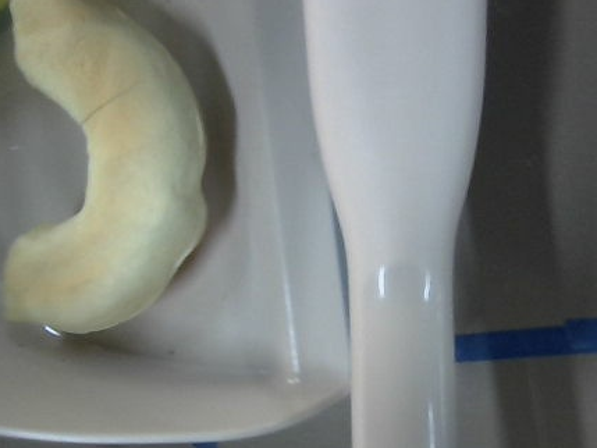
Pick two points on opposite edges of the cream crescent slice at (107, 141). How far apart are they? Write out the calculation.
True size ≈ 10.2 cm
Endpoints: (103, 329), (110, 6)
Size in pixels = sqrt((110 - 103)^2 + (329 - 6)^2) = 323 px
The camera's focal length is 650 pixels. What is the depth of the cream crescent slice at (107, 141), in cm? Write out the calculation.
Distance from the camera = focal length * true size / size in pixels = 650 * 10.2 / 323 = 20.5 cm
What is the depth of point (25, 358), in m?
0.228
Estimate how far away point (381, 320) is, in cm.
13.8
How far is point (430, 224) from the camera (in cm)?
13.9
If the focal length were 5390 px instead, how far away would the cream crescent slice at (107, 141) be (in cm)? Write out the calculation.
Distance from the camera = focal length * true size / size in pixels = 5390 * 10.2 / 323 = 170.2 cm
